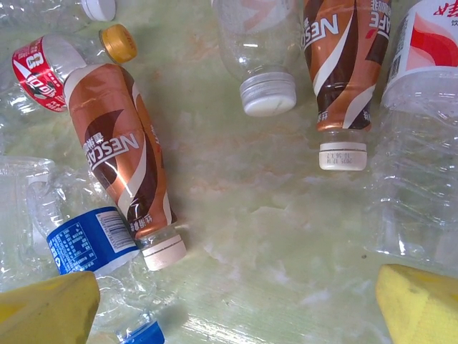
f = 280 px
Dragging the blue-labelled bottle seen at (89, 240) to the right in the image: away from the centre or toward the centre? toward the centre
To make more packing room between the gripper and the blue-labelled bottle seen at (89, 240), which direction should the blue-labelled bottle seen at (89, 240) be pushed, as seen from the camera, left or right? left
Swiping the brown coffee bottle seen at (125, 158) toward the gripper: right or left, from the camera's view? right
